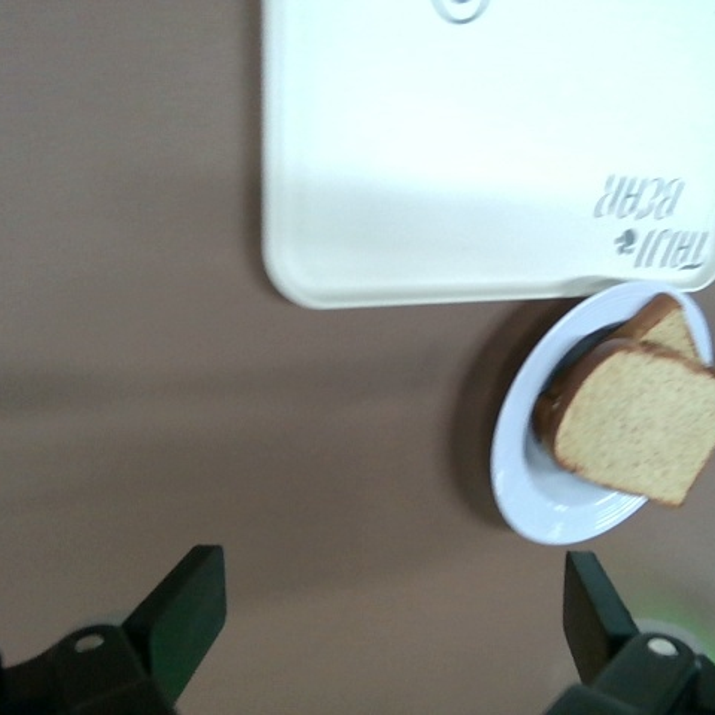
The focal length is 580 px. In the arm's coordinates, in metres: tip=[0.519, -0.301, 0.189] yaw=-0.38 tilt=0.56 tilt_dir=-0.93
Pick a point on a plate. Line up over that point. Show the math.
Plate: pixel (548, 505)
Where the gripper would land: (248, 366)
Error right in the image ≈ 0.208 m
Error up in the image ≈ -0.154 m
Image right, in the arm's axes = (cos(yaw), sin(yaw)) = (cos(-0.38), sin(-0.38)) = (0.929, -0.371)
Image up, in the arm's axes = (-sin(yaw), cos(yaw)) = (0.371, 0.929)
Move = error right * image right + error up * image up = 0.208 * (0.929, -0.371) + (-0.154) * (0.371, 0.929) = (0.136, -0.220) m
Target = tip + move = (0.519, -0.301) + (0.136, -0.220) = (0.655, -0.521) m
Length of the move = sqrt(0.136^2 + (-0.220)^2) = 0.259 m
Lined up already (within 0.02 m)? 0.259 >= 0.02, so no
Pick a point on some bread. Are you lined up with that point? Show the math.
Bread: pixel (638, 416)
Where the gripper would land: (248, 366)
Error right in the image ≈ 0.245 m
Error up in the image ≈ -0.066 m
Image right, in the arm's axes = (cos(yaw), sin(yaw)) = (cos(-0.38), sin(-0.38)) = (0.929, -0.371)
Image up, in the arm's axes = (-sin(yaw), cos(yaw)) = (0.371, 0.929)
Move = error right * image right + error up * image up = 0.245 * (0.929, -0.371) + (-0.066) * (0.371, 0.929) = (0.203, -0.152) m
Target = tip + move = (0.519, -0.301) + (0.203, -0.152) = (0.722, -0.453) m
Length of the move = sqrt(0.203^2 + (-0.152)^2) = 0.254 m
Lined up (within 0.02 m)? 0.254 >= 0.02, so no
